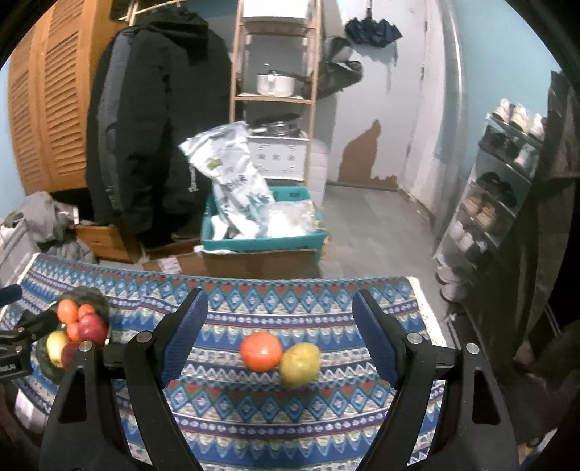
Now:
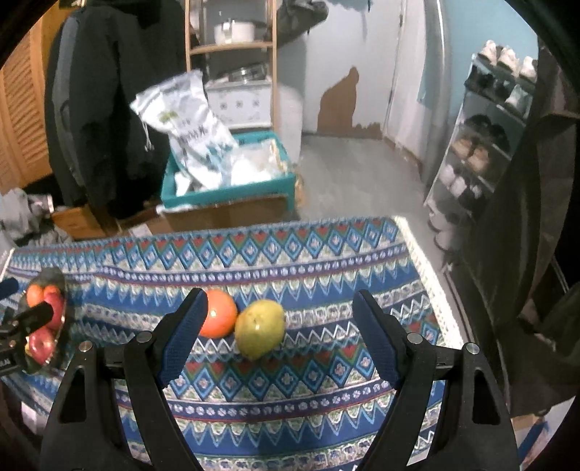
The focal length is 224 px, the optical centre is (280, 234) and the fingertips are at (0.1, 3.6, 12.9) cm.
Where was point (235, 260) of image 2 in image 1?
[277, 307]
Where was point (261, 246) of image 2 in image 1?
[299, 298]
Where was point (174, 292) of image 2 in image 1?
[220, 330]
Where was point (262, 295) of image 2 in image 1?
[299, 339]
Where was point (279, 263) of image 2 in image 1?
[314, 313]
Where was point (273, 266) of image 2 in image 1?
[309, 315]
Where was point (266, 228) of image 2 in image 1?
[304, 282]
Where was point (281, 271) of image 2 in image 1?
[315, 320]
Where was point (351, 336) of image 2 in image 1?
[369, 373]
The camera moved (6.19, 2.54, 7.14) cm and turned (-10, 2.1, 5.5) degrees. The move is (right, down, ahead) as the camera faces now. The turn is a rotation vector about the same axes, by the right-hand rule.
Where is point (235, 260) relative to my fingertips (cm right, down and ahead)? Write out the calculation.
Match in image 1: (277, 307)
Lens distortion: small
Corrected for the turn = (277, 307) rotated by (10, -2.1, -5.5) degrees = (274, 266)
Parallax in x = 274 - 235 = 39 px
Pixels from centre = 274 - 280 = -6 px
Depth = (focal length · move right - pixels from centre · move ahead) / parallax = (224 · 6.19 - (-6) · 7.14) / 39 = (1386.56 - (-42.84)) / 39 = 1429.4 / 39 = 36.7 cm
Right of the camera ≈ -7.6 cm
Down from the camera ≈ 4.3 cm
Offset = (right, down, depth) - fingertips = (-7.6, 4.3, 36.7) - (0.1, 3.6, 12.9) = (-7.7, 0.7, 23.8) cm
Between the fingers? no
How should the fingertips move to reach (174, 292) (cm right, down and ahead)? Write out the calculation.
Match in image 1: (220, 330)
Lens distortion: too large to triangulate
Depth by eye ≈ 32.0 cm
Right of the camera ≈ -17.0 cm
Down from the camera ≈ 9.3 cm
Offset = (right, down, depth) - fingertips = (-17.0, 9.3, 32.0) - (0.1, 3.6, 12.9) = (-17.1, 5.7, 19.1) cm
Between the fingers? no
